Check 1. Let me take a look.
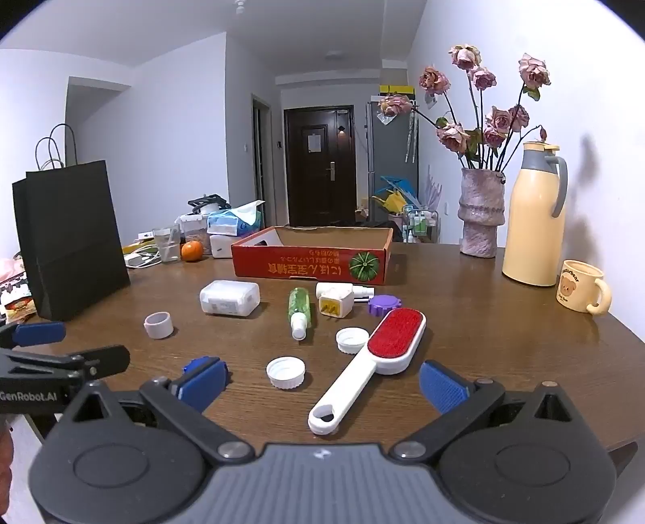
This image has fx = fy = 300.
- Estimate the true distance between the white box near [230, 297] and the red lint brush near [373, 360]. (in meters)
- about 0.252 meters
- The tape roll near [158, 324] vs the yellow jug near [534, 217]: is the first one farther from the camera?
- no
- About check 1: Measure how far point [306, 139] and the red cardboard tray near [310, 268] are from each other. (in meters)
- about 4.688 meters
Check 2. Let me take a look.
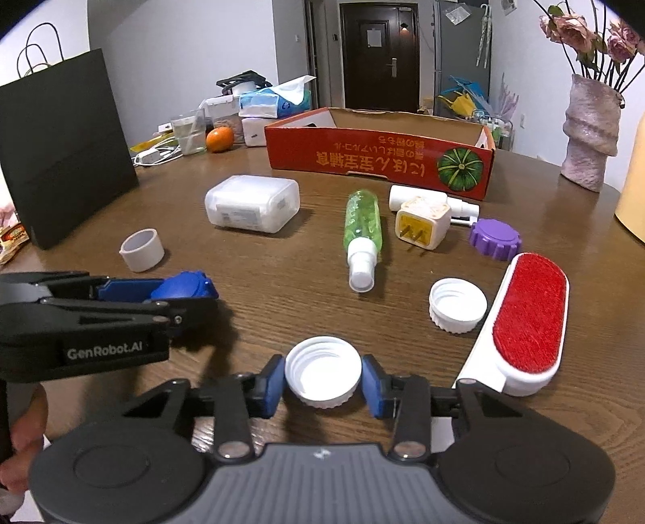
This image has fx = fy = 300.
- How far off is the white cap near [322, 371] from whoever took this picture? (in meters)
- about 0.143 meters
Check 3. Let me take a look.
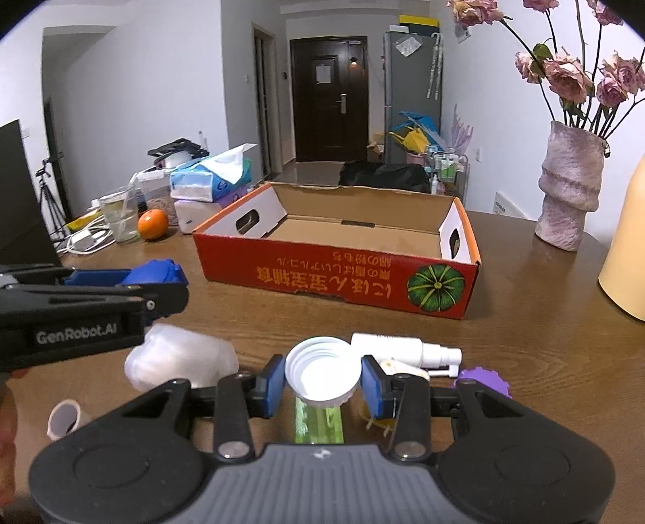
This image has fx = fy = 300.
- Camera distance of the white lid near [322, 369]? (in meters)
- about 0.142 meters
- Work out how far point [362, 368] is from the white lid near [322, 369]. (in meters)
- about 0.021 meters
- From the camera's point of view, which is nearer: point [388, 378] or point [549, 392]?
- point [388, 378]
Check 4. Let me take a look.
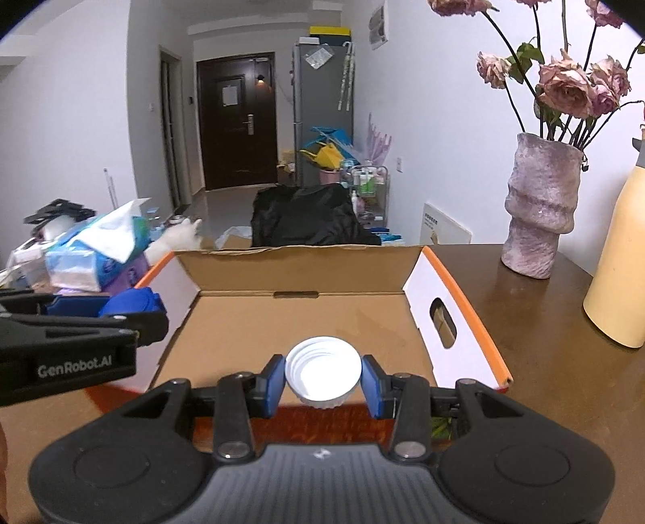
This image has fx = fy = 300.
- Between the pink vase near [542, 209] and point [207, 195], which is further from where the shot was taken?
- point [207, 195]
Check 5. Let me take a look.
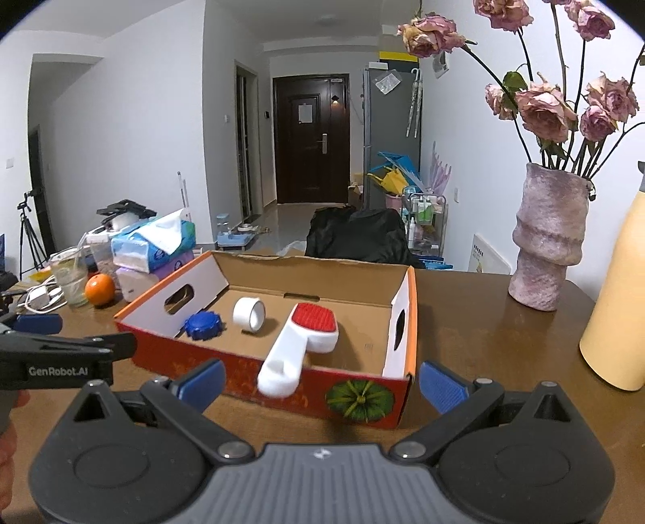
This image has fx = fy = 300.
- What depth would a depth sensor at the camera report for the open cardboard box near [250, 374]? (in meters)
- about 0.257 meters
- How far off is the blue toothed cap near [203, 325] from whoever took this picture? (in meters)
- about 0.374 meters
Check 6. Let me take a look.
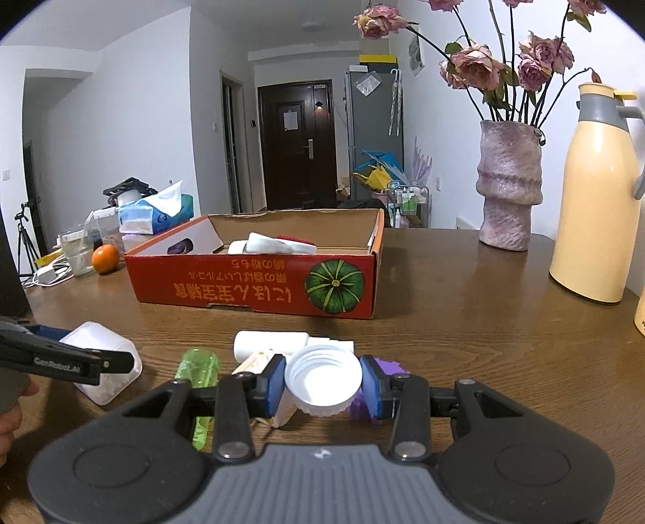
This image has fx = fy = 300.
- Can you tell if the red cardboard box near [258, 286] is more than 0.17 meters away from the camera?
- yes
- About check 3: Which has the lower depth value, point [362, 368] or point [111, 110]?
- point [362, 368]
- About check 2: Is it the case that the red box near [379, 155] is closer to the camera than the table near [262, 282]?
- no
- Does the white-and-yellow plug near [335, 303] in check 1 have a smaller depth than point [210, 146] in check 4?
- yes
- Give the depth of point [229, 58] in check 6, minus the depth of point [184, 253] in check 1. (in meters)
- 2.066 meters
